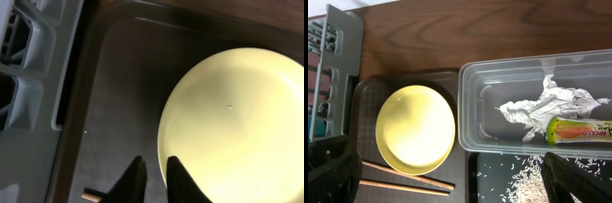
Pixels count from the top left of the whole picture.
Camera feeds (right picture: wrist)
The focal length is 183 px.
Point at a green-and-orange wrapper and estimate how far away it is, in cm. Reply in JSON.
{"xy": [589, 130], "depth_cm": 27.8}
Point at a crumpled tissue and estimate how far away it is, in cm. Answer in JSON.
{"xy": [540, 104], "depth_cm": 31.1}
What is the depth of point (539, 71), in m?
0.32
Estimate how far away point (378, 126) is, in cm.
41.3
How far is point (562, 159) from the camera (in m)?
0.08
